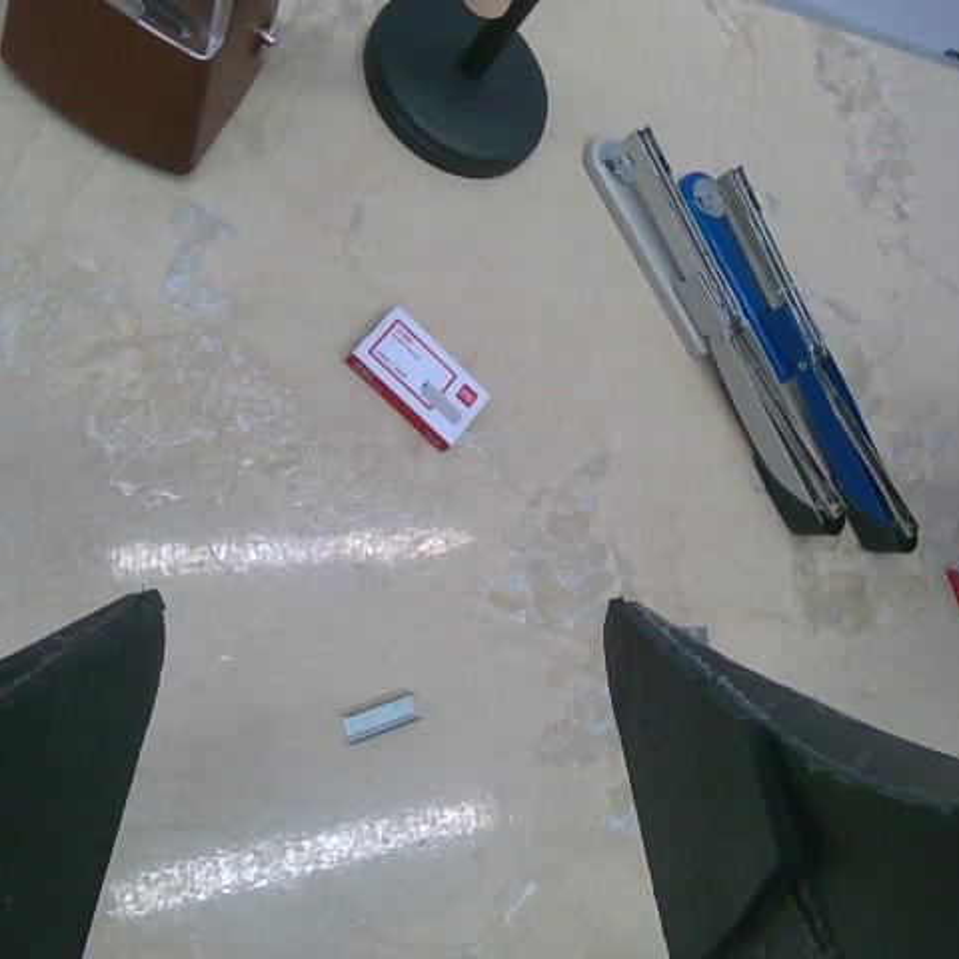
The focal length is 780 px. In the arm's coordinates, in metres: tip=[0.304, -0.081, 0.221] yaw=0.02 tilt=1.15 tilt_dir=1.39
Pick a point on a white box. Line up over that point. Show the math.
White box: pixel (428, 388)
Going straight down, the gripper lands at: (205, 658)
Error right in the image ≈ 0.099 m
Error up in the image ≈ 0.134 m
Image right, in the arm's axes = (cos(yaw), sin(yaw)) = (cos(0.02), sin(0.02)) = (1.000, 0.020)
Image up, in the arm's axes = (-sin(yaw), cos(yaw)) = (-0.020, 1.000)
Move = error right * image right + error up * image up = 0.099 * (1.000, 0.020) + 0.134 * (-0.020, 1.000) = (0.096, 0.136) m
Target = tip + move = (0.304, -0.081) + (0.096, 0.136) = (0.400, 0.055) m
Distance to move = sqrt(0.096^2 + 0.136^2) = 0.166 m
Already lined up (within 0.02 m)? 0.166 >= 0.02, so no
